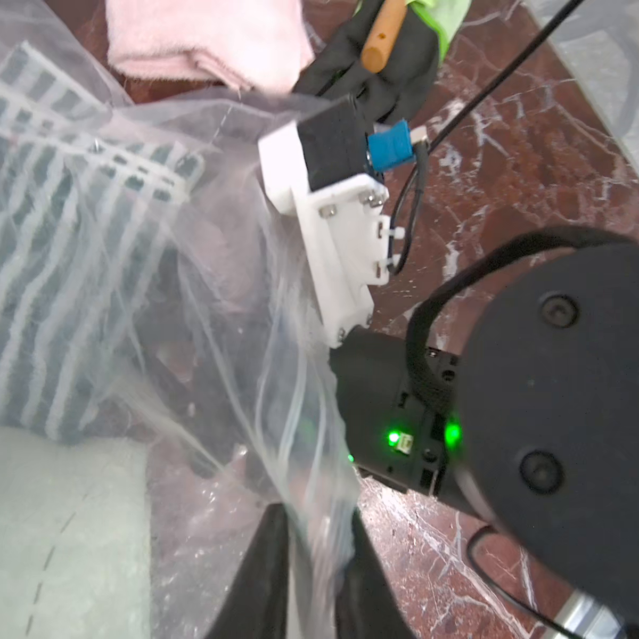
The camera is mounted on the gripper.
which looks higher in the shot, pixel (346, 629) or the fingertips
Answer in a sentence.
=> The fingertips are higher in the shot.
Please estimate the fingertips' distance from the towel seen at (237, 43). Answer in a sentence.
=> The gap is 12.2 in.
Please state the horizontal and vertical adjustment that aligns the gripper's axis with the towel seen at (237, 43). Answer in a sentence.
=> Move the gripper 2.2 in left and 5.5 in up.
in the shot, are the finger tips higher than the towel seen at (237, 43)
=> No.
